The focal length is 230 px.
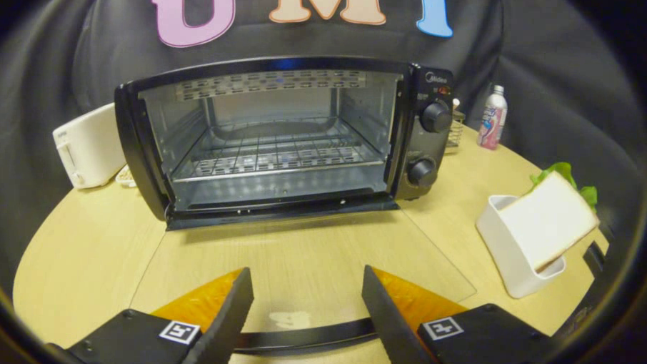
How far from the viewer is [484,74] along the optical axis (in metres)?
0.74

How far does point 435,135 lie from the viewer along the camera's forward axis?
0.809 ft

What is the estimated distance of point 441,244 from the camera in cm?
24.5

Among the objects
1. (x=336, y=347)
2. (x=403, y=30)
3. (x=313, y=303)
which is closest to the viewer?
(x=336, y=347)

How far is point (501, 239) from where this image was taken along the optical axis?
20.6cm

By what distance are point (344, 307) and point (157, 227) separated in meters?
0.26

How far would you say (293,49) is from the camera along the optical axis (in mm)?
588

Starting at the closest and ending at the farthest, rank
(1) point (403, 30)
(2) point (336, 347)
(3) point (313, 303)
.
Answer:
1. (2) point (336, 347)
2. (3) point (313, 303)
3. (1) point (403, 30)

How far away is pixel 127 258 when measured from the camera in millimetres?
200

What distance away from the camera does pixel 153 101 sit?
0.16 m

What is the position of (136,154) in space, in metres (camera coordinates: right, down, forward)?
(-0.176, -0.031, 0.167)

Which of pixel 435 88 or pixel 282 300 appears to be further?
pixel 435 88

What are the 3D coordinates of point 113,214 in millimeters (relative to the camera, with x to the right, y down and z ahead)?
(-353, 63, 271)

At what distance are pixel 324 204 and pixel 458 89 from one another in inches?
34.32

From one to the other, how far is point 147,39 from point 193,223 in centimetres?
71.8

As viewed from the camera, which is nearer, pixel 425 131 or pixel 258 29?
pixel 425 131

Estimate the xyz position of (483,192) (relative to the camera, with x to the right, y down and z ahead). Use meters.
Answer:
(0.282, 0.021, 0.343)

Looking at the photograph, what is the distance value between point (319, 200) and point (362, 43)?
2.112ft

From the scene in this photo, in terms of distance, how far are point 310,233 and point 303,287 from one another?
0.08 m

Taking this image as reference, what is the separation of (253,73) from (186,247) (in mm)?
228

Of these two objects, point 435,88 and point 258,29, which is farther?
point 258,29

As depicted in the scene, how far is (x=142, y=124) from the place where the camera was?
15.8cm

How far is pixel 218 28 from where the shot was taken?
0.49m
